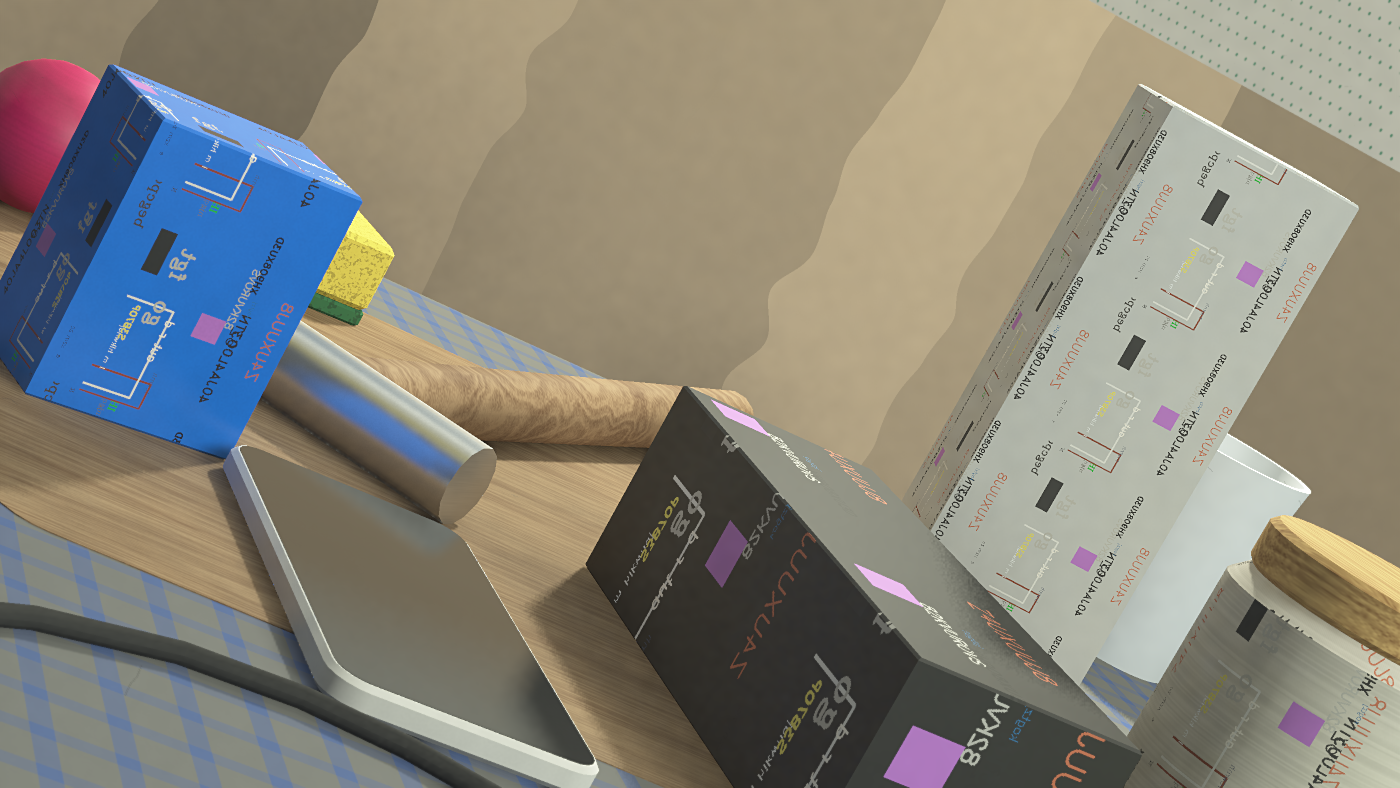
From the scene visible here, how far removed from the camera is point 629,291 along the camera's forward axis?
1.490 metres

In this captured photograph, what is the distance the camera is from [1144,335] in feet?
3.284

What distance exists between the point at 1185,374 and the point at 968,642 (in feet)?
0.783

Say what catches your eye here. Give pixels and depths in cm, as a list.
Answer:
- phone [404, 622]: 76.5 cm

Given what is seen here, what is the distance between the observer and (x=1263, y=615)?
0.826 meters

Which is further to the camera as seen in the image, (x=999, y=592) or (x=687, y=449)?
(x=999, y=592)

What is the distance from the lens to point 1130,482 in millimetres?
1011

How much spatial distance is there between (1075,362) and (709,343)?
523 mm

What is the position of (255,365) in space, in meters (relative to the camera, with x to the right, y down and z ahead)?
(-0.124, -0.008, 0.839)

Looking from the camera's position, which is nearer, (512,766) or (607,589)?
(512,766)

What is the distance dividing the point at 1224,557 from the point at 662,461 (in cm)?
37.1

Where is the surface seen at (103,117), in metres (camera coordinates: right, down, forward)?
(-0.163, -0.075, 0.822)

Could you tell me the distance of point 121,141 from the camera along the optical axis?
80.9 cm

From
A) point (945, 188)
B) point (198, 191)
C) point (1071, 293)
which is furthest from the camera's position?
point (945, 188)

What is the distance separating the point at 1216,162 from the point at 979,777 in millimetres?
299

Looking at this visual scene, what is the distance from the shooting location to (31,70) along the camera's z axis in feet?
3.212

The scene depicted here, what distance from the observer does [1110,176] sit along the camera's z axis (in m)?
1.023

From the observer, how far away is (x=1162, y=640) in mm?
1228
